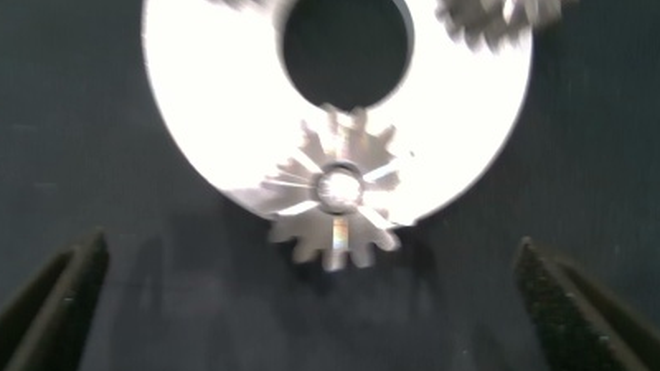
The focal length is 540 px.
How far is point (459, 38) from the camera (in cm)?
18.6
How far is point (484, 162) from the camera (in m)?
0.193
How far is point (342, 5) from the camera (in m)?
0.192
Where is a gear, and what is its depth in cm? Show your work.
Pixel: (495, 2)
Opposite edges: (439, 9), (561, 9)
Apparent size = 561 - 439 = 122 px
Real size ≈ 3.8 cm
Distance from the camera = focal length * real size / apparent size = 540 * 3.8 / 122 = 16.8 cm
